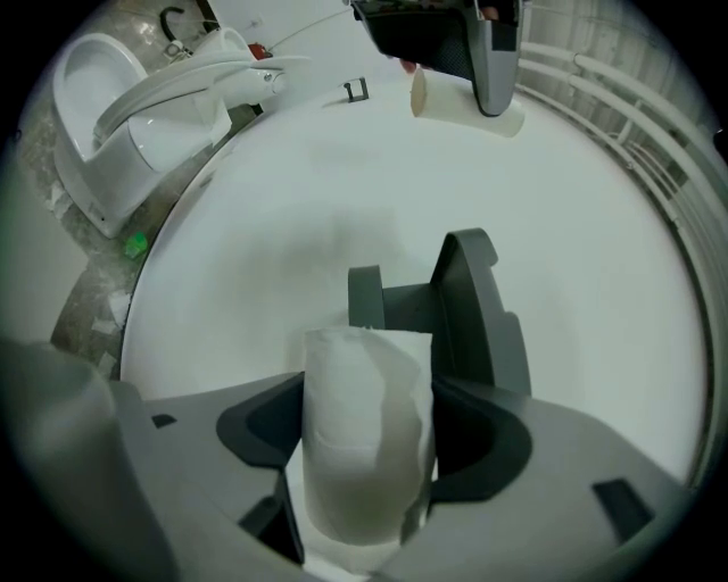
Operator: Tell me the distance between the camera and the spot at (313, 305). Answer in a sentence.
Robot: I'd say 203 mm.
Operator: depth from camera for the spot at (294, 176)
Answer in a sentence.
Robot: It's about 310 mm away.
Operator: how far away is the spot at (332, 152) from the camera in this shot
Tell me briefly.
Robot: Maybe 325 mm.
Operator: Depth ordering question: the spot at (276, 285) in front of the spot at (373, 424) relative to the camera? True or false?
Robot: False
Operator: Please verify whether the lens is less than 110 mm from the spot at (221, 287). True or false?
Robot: False
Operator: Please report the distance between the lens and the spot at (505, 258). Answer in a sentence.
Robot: The depth is 171 mm.
